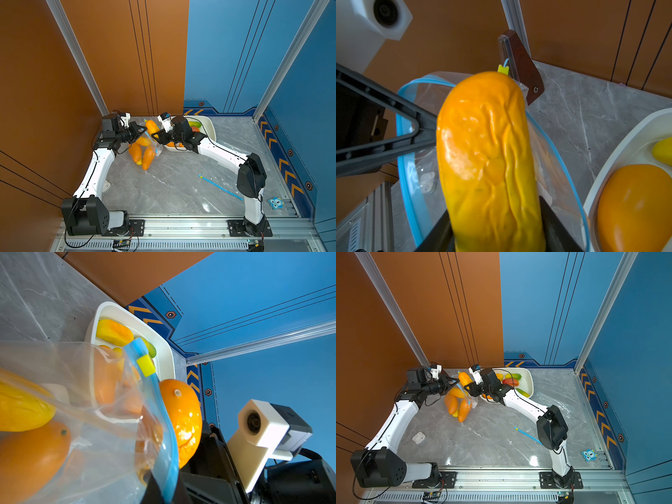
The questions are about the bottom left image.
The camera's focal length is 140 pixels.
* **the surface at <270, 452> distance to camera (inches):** 5.0
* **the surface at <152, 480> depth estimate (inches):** 2.7
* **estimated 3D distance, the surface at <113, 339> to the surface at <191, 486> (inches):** 14.5
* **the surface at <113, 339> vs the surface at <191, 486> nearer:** surface at <191, 486>
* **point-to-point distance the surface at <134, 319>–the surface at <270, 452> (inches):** 16.8
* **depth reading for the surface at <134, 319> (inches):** 16.8
